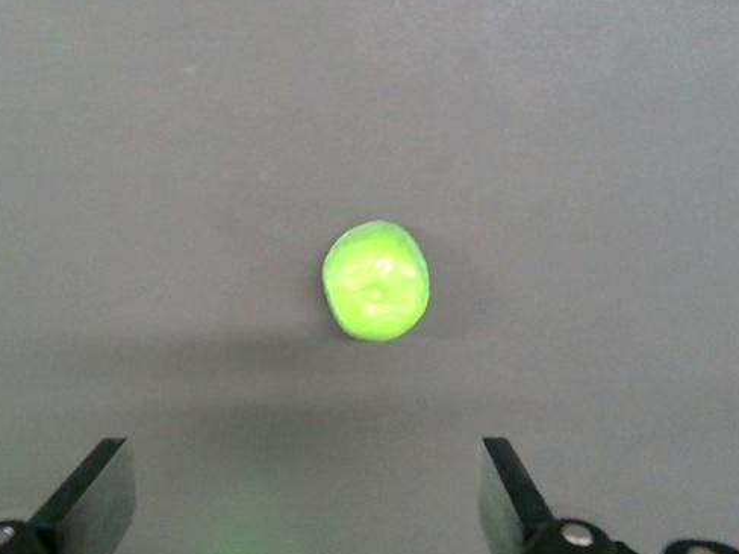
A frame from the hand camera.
From the camera's point of view, is point [121, 124] or point [59, 521] farther away? Reply in plain English. Seen from the camera, of point [59, 521] and point [121, 124] the further one is point [121, 124].
How far back from the lens is point [193, 255]? I need it in centimetres. Reply in plain English. Relative to the camera, point [193, 255] sits at a depth of 41.2 cm.
Does point [418, 124] lie beyond 100 cm of the camera? Yes or no? No.
Which of point [91, 536] or point [403, 67] is the shorter distance from the camera? Reply in plain English. Measured from the camera, the closer of point [91, 536] and point [403, 67] is point [91, 536].
please estimate depth for point [359, 191]
I need it in centimetres. Reply in plain English. The z-distance from the camera to point [359, 191] is 40.3 cm.
